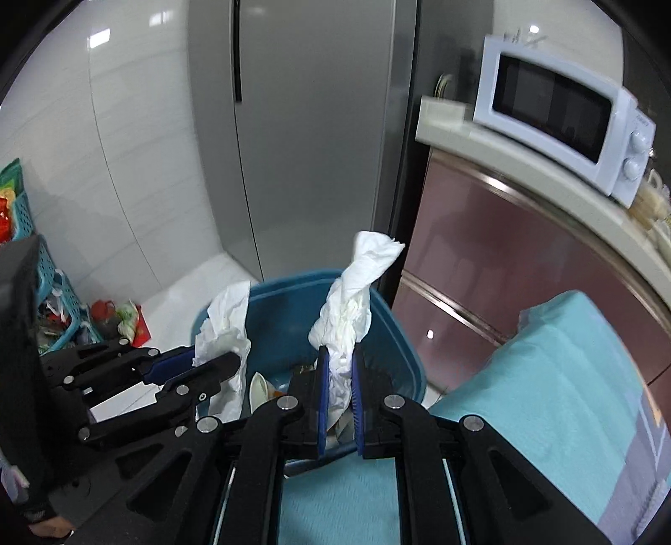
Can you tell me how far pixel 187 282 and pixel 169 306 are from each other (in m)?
0.18

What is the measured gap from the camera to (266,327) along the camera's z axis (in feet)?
1.11

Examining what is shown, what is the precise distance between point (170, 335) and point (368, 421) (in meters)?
1.26

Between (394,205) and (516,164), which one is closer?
(516,164)

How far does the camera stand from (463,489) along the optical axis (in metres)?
0.05

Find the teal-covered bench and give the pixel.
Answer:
(558, 377)

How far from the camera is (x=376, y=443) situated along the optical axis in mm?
62

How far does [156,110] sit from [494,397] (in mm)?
1303

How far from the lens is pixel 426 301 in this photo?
25.98 inches

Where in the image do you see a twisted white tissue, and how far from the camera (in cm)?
(357,294), 13.9 cm

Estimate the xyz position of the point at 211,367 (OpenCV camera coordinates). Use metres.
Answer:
(-0.064, 0.039, 0.116)

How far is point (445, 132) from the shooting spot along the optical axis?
38.5 centimetres

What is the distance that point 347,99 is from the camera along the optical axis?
1.280 feet

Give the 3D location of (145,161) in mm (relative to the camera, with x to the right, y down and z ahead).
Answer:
(-826, -555, 774)

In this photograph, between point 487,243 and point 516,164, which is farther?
point 487,243

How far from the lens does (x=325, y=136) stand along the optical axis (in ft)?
1.56

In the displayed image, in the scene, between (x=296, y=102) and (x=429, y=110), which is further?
(x=296, y=102)

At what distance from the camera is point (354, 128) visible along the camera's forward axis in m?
0.42

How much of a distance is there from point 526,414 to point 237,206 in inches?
41.35
